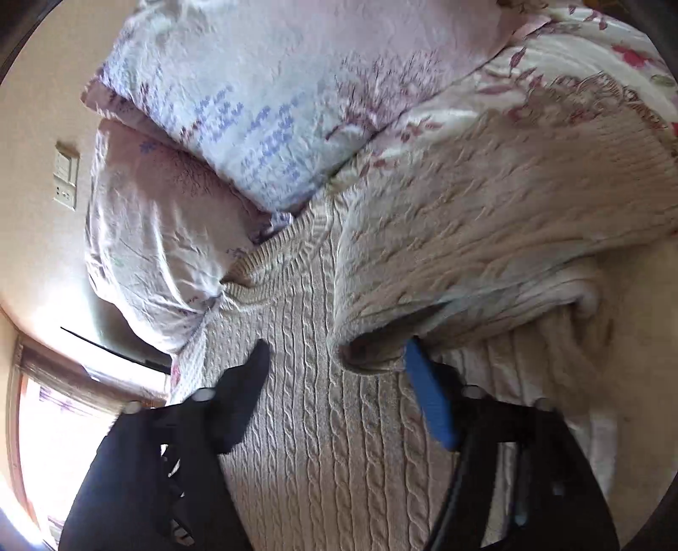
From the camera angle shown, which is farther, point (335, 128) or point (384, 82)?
point (335, 128)

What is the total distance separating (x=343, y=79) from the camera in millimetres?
179

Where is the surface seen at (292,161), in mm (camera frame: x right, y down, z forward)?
(-49, -121, 256)

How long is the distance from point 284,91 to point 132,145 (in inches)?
9.16

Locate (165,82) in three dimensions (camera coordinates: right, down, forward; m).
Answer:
(-0.182, -0.204, 0.172)

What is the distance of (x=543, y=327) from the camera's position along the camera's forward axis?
8.4 centimetres

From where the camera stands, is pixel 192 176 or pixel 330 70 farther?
pixel 192 176

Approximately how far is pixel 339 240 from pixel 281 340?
10.6 cm

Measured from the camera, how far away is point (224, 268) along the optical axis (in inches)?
13.42

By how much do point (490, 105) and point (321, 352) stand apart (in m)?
0.240

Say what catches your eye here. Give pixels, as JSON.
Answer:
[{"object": "wall socket", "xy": [66, 178]}]

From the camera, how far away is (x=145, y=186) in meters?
0.254

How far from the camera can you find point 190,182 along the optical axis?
27.9 cm

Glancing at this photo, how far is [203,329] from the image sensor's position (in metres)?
0.424

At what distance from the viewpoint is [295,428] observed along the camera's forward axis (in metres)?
0.173

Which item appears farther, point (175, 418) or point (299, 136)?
point (299, 136)

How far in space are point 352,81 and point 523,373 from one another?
9.41 inches

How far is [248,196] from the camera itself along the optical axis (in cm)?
30.5
